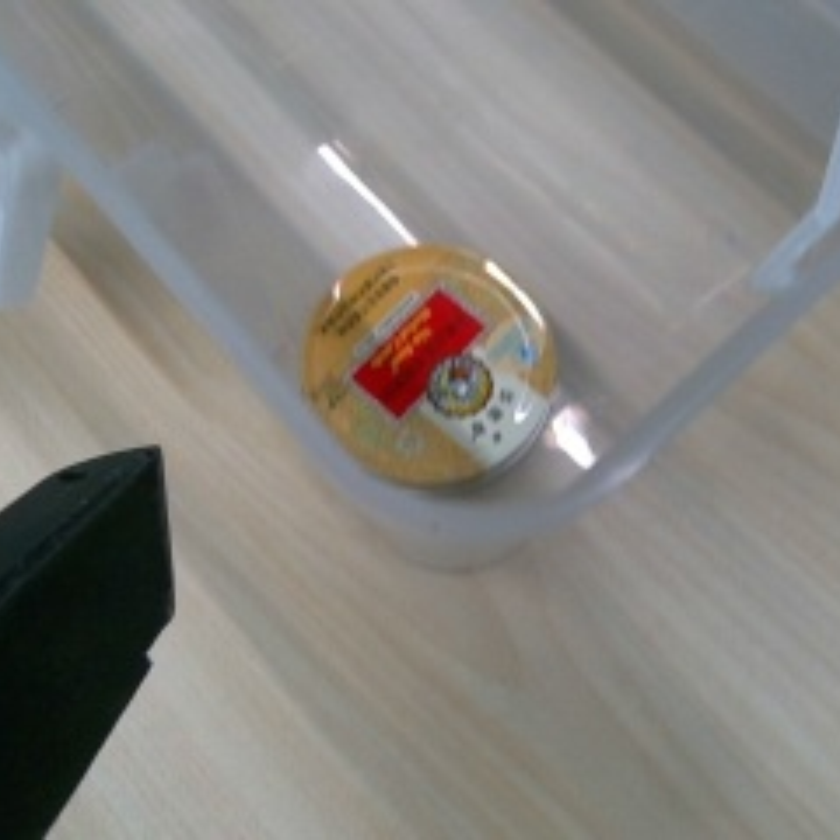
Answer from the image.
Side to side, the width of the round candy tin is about 6.5 cm.
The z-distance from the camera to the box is 26.4 cm.
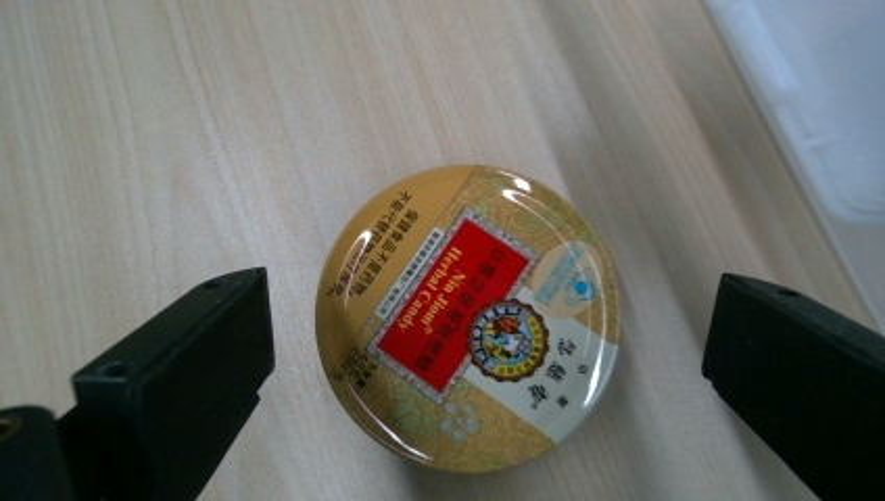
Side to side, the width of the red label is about 1.5 cm.
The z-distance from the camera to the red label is 10.6 cm.
